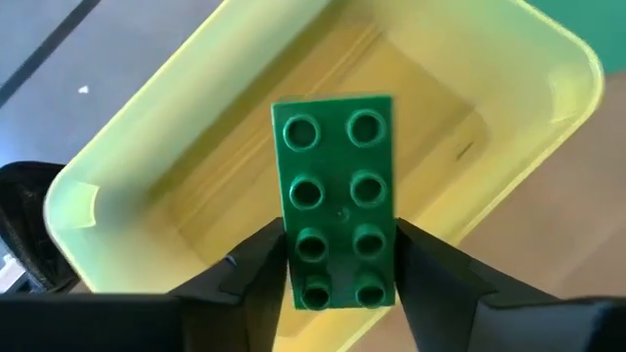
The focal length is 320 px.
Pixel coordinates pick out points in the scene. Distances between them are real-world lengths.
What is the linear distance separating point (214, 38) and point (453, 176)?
13.1 centimetres

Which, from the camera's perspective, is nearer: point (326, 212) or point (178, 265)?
point (326, 212)

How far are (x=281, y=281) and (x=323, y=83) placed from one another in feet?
0.409

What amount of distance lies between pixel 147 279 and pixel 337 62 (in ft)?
0.492

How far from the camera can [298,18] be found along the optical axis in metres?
0.158

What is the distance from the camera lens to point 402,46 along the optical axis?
172mm

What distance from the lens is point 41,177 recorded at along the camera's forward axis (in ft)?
0.620

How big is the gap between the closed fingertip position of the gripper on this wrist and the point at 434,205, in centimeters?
7.5

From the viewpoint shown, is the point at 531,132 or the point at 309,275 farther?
the point at 531,132

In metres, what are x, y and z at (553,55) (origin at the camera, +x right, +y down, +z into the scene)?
(0.084, -0.044, 0.111)

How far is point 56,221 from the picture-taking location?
0.412 feet

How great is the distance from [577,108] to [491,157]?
0.059 metres

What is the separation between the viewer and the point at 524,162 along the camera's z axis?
109 millimetres

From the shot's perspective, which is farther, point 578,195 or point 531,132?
point 578,195

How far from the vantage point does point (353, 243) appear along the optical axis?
90 millimetres

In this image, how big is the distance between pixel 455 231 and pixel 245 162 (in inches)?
4.69

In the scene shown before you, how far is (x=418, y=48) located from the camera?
0.545 ft

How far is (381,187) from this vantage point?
8.6 cm

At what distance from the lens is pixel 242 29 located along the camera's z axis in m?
0.136

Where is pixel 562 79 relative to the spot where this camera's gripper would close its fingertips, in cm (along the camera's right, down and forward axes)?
(7.9, -5.5, 0.3)

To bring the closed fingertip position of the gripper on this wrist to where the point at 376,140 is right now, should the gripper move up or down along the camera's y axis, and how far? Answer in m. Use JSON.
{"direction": "up", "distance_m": 0.029}

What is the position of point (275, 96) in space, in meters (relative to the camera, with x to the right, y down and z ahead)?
(-0.023, -0.048, 0.184)

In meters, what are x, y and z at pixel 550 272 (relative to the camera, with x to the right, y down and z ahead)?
(0.114, 0.045, 0.152)

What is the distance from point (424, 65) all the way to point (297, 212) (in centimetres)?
12.6

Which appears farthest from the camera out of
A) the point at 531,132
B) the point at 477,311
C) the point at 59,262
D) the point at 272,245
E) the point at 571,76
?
the point at 59,262

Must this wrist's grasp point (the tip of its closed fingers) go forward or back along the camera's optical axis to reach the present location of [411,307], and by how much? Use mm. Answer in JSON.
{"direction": "back", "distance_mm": 19}

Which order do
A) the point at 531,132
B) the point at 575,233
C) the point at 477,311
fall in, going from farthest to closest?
the point at 575,233, the point at 531,132, the point at 477,311
